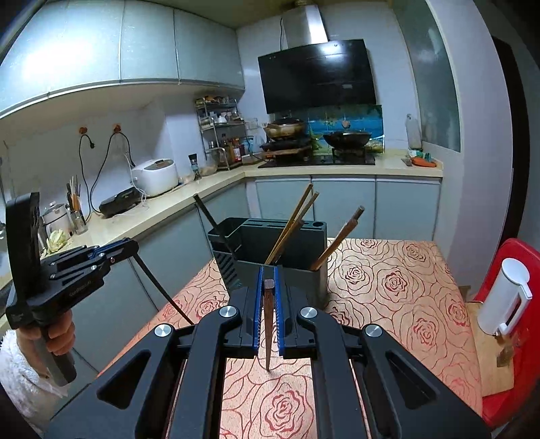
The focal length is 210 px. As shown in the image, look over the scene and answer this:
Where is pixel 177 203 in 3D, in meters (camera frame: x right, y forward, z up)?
(-0.404, 0.859, 0.080)

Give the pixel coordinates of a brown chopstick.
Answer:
(268, 331)

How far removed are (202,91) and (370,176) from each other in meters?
1.304

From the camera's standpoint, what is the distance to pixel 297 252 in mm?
356

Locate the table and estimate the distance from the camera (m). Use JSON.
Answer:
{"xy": [398, 287], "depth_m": 0.366}

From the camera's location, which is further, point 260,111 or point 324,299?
point 260,111

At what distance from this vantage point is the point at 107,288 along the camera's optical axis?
568 millimetres

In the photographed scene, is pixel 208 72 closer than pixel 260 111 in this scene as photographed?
Yes

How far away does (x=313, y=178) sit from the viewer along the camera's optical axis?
1134mm

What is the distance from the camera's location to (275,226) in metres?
0.366

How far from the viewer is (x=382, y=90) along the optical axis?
1134 millimetres

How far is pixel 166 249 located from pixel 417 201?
4.165 feet

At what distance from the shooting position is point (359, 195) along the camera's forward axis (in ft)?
3.450

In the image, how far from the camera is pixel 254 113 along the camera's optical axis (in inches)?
65.24

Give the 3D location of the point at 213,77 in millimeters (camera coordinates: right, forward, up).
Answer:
(-402, 1234, 1063)

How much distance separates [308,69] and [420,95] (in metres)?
0.833

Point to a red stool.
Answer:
(526,356)

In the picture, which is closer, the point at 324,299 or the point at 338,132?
the point at 324,299

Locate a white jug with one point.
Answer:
[507,298]

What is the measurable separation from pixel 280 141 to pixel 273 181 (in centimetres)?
30.5

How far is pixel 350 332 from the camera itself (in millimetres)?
70
